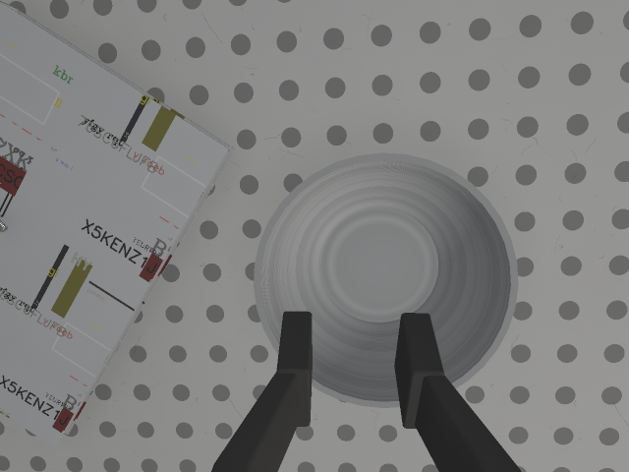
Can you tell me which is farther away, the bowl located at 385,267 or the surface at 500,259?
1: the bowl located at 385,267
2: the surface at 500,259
1: the bowl located at 385,267

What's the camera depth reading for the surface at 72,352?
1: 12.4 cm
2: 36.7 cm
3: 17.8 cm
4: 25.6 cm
4: 25.6 cm

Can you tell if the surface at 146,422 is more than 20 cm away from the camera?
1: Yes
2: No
1: Yes

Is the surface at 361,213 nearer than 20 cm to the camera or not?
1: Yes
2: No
2: No

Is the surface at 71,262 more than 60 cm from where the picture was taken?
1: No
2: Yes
1: No

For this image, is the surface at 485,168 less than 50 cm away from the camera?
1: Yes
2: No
1: Yes

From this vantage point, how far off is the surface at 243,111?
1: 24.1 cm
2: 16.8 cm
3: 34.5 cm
1: 24.1 cm

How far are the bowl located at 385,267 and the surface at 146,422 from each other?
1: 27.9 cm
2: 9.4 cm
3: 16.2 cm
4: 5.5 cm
3: 16.2 cm

